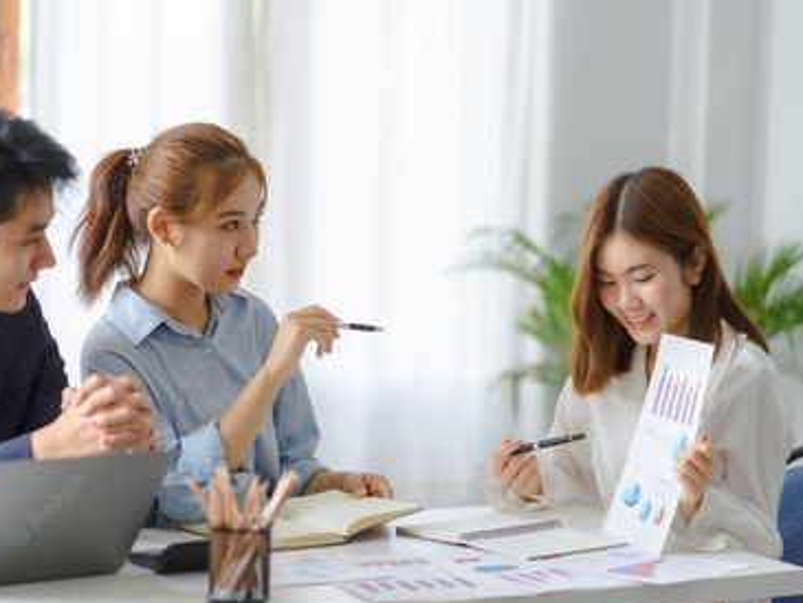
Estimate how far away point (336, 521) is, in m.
3.581
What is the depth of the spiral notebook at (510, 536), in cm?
359.8
